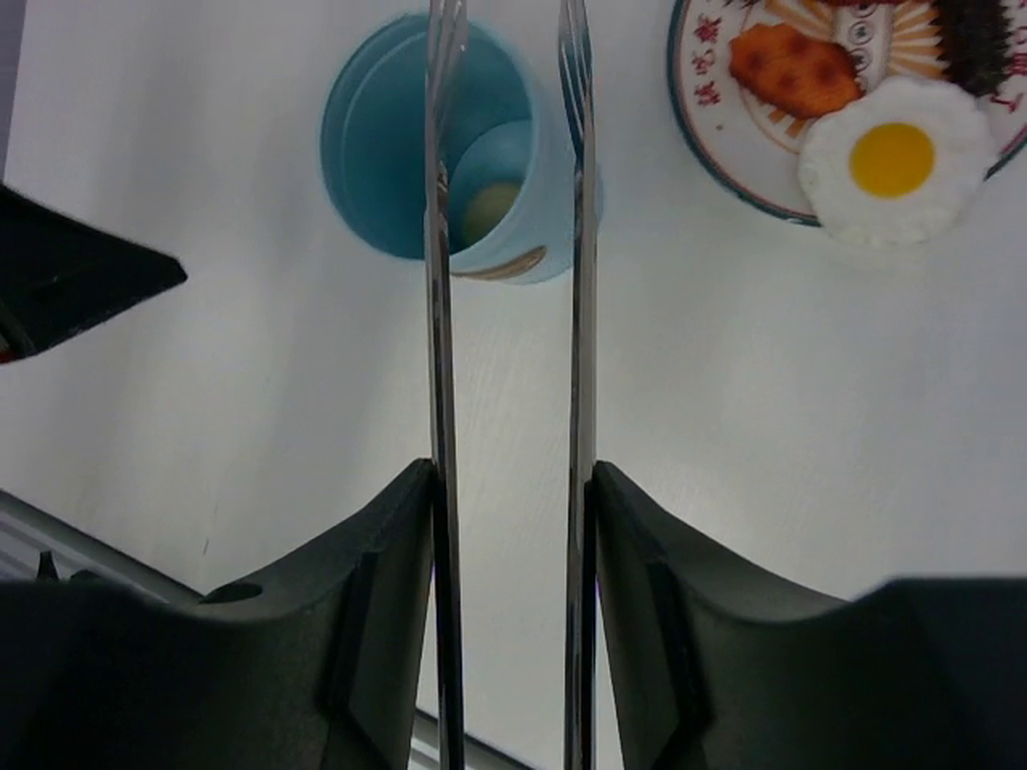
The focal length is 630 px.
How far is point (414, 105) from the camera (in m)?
0.312
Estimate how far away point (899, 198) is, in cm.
32.4
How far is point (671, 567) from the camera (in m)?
0.083
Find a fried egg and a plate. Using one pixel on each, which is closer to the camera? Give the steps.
Fried egg: at (893, 167), depth ≈ 32.3 cm
Plate: at (746, 143), depth ≈ 35.7 cm
Compare the depths: 32.3 < 35.7
Closer: fried egg
